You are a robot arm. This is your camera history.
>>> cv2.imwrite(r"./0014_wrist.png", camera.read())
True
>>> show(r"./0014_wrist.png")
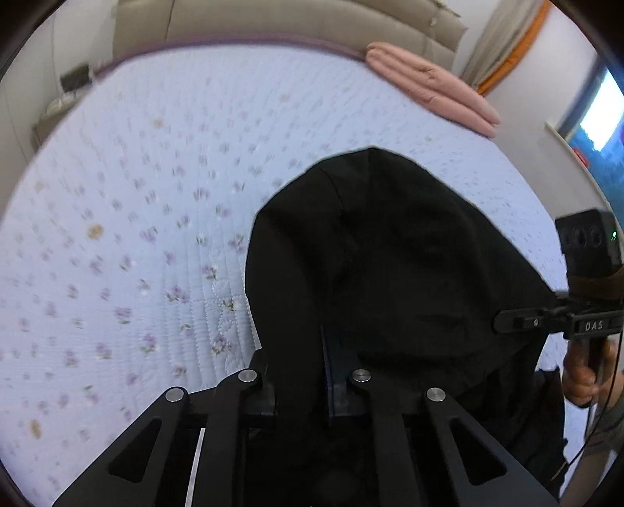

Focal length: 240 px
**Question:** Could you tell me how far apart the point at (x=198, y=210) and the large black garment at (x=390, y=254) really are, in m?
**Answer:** 0.187

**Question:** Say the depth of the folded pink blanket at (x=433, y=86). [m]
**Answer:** 0.657

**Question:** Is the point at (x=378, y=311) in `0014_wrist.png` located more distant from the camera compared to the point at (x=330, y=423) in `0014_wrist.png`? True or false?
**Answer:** true

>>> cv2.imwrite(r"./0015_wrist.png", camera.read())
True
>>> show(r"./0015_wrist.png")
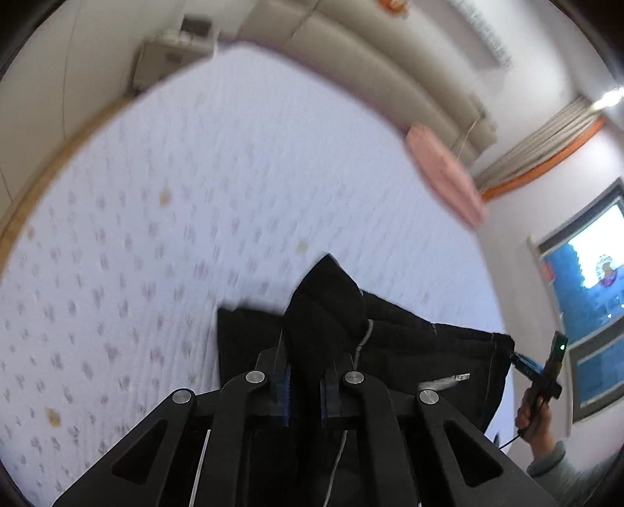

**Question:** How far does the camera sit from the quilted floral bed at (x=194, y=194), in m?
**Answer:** 0.322

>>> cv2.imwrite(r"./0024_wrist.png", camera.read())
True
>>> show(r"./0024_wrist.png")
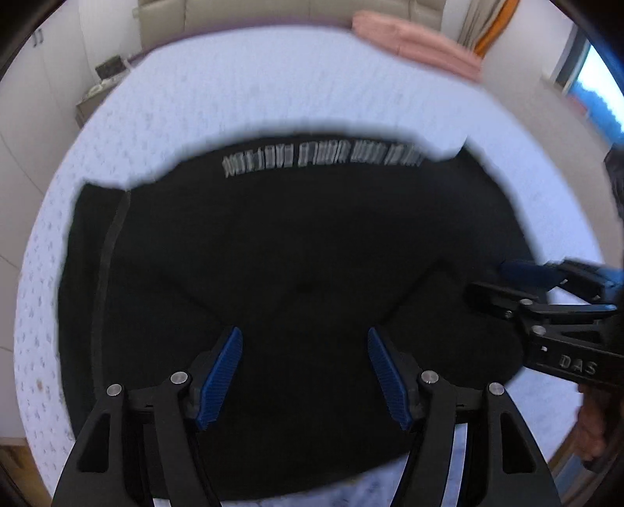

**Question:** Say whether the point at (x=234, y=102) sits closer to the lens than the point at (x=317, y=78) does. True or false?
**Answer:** true

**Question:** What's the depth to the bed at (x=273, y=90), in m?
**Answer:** 0.443

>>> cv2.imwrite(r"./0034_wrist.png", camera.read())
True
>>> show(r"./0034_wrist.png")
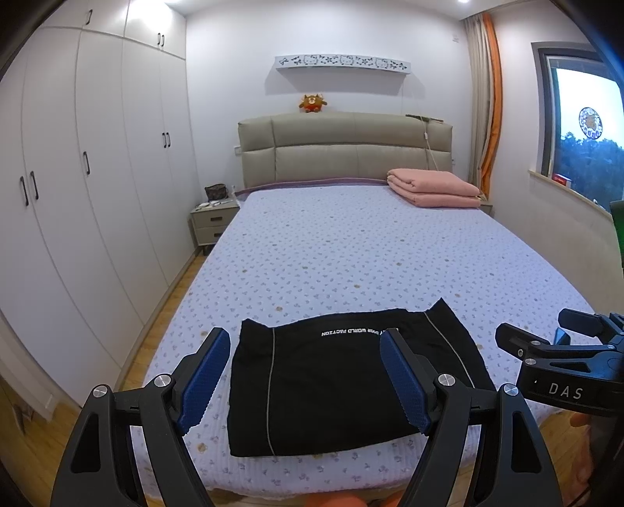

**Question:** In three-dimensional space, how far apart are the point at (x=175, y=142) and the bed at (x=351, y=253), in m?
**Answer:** 1.835

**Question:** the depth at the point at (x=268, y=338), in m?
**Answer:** 0.572

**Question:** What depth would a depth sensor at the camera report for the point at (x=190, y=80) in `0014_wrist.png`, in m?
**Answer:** 0.402

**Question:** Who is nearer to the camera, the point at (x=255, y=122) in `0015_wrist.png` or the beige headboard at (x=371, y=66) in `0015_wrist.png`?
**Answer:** point at (x=255, y=122) in `0015_wrist.png`

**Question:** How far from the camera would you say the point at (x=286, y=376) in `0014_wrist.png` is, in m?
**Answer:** 0.089

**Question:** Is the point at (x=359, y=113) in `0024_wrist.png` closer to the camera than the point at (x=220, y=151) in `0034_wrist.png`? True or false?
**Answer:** true

